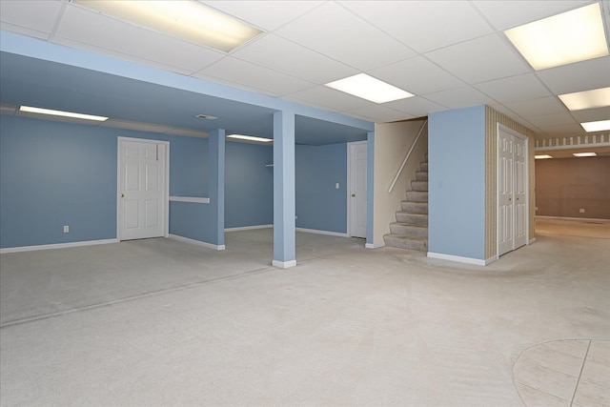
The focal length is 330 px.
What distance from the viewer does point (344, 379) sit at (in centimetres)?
194

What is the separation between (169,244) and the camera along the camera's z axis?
22.1 feet

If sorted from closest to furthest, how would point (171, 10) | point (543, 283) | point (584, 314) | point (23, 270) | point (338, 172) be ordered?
1. point (171, 10)
2. point (584, 314)
3. point (543, 283)
4. point (23, 270)
5. point (338, 172)

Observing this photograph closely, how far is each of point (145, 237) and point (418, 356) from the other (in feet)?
22.4

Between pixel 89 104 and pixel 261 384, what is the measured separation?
4251 millimetres

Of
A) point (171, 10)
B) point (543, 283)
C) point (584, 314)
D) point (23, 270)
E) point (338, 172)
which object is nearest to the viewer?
point (171, 10)

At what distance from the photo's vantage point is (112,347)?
2.34m

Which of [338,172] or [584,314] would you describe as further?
[338,172]

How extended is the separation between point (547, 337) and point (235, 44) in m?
3.41

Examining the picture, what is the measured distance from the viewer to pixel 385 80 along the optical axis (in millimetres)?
3775

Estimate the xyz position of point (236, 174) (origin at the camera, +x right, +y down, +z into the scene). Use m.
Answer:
(-1.84, -0.77, 9.03)

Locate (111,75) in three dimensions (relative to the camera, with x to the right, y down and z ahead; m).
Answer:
(-1.84, -1.22, 3.19)

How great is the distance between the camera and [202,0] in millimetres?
2232

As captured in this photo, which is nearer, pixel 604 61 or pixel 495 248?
pixel 604 61

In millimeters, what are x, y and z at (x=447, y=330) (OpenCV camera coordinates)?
(1113, 990, 2611)

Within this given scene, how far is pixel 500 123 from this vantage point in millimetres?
5391

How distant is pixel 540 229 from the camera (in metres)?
9.11

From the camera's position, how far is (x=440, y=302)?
10.6 feet

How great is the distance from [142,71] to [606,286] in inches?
218

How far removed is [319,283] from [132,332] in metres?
1.99

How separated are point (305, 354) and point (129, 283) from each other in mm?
2695

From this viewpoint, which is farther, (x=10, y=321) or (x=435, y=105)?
(x=435, y=105)

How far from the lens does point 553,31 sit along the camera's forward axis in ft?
9.05
